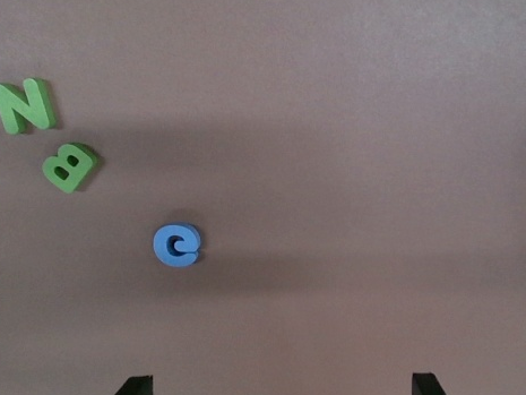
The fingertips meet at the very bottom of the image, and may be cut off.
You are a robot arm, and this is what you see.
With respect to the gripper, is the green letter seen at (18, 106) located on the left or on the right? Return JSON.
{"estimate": "left"}
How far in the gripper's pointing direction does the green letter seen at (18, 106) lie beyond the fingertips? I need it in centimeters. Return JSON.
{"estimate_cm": 12.6}
